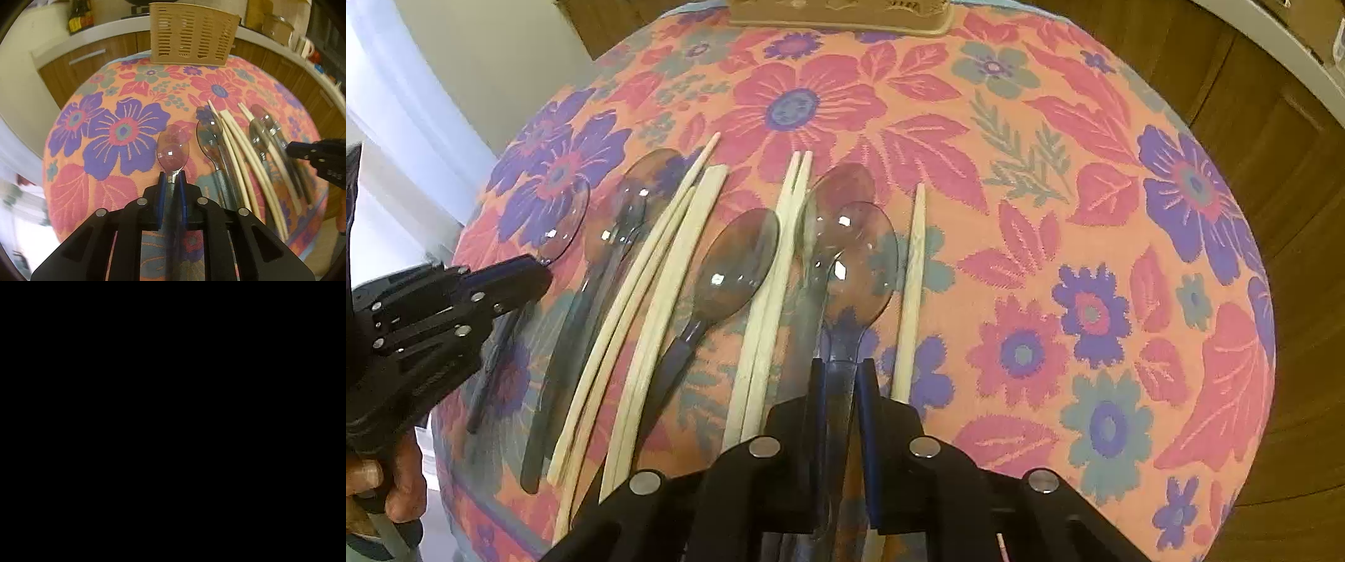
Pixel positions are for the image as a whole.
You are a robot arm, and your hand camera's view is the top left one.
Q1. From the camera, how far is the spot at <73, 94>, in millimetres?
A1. 196 mm

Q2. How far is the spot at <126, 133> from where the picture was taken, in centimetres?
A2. 15.5 cm

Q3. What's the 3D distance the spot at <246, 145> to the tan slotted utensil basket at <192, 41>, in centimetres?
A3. 22.5 cm

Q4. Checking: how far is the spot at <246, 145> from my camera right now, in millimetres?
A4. 150 mm

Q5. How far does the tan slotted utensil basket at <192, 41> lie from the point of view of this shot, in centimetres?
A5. 20.9 cm

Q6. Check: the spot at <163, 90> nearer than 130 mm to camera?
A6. no

